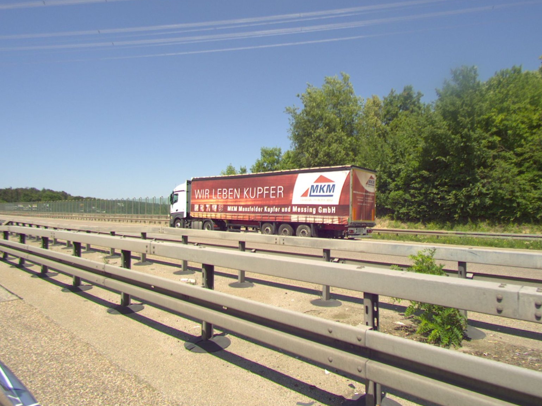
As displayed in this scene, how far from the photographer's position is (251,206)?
21.7 metres

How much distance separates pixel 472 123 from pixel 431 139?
2.86 meters

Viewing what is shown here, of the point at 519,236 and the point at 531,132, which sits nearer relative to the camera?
the point at 519,236

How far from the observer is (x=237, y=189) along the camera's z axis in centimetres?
2263

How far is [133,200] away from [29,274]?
47248 millimetres

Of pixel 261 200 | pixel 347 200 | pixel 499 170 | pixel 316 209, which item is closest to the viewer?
pixel 347 200

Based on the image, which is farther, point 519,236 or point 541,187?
point 541,187

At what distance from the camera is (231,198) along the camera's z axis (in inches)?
904

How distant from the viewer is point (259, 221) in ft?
71.5

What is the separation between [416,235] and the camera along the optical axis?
2273 centimetres

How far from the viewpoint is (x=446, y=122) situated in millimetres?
24793

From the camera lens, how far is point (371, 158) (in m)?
31.1

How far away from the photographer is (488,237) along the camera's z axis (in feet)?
64.3

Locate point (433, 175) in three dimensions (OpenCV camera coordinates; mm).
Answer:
(11819, -1979, 25117)

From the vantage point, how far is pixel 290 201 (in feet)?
64.0

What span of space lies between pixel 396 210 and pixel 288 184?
618cm

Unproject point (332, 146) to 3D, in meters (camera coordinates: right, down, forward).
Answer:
(5.20, -4.59, 29.36)

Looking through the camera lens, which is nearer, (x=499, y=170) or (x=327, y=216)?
(x=327, y=216)

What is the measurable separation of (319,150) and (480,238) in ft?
46.0

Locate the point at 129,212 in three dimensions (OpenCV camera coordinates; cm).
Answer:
(-2122, 142, 5355)

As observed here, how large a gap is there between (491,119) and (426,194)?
21.3 ft

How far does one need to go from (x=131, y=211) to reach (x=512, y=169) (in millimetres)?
47306

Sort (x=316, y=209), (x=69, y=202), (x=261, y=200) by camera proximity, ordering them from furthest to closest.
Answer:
(x=69, y=202) > (x=261, y=200) > (x=316, y=209)
